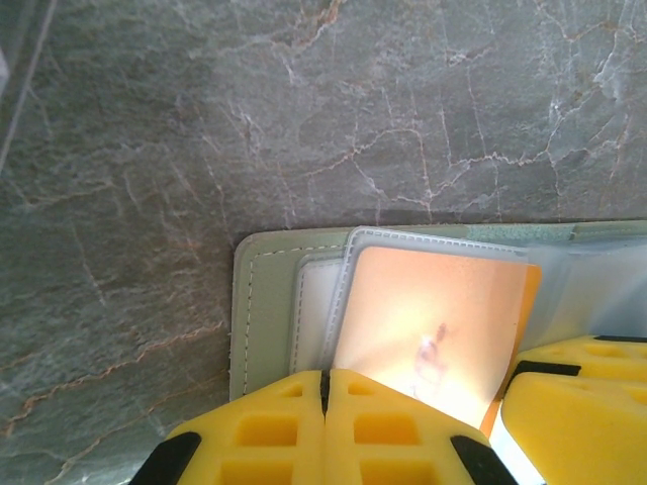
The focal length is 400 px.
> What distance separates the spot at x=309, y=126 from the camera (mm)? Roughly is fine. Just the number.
77
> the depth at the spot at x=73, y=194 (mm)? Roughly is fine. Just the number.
63
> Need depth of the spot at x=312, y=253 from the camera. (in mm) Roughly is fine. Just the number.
84
